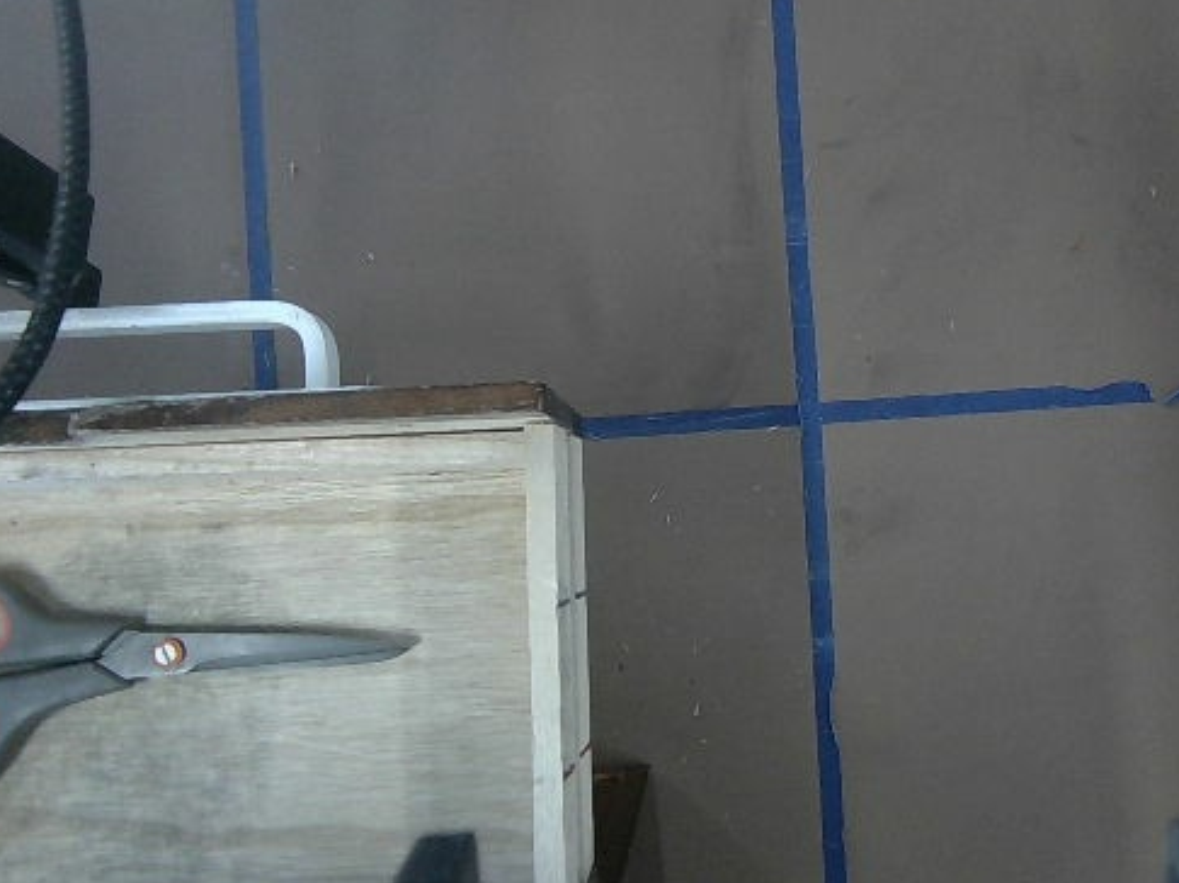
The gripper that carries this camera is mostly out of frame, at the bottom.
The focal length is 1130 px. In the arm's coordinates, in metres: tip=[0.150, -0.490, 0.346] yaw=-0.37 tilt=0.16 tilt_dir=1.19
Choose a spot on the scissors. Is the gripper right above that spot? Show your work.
Scissors: pixel (23, 661)
Spot straight below the gripper: (766, 620)
Error right in the image ≈ -0.257 m
Error up in the image ≈ 0.003 m
Image right, in the arm's axes = (cos(yaw), sin(yaw)) = (cos(-0.37), sin(-0.37)) = (0.932, -0.362)
Image up, in the arm's axes = (-sin(yaw), cos(yaw)) = (0.362, 0.932)
Move = error right × image right + error up × image up = -0.257 × (0.932, -0.362) + 0.003 × (0.362, 0.932) = (-0.238, 0.096) m
Goal = tip + move = (0.150, -0.490) + (-0.238, 0.096) = (-0.088, -0.394) m
Distance to move = √((-0.238)² + 0.096²) = 0.257 m
Lined up (within 0.02 m)? 0.257 ≥ 0.02, so no
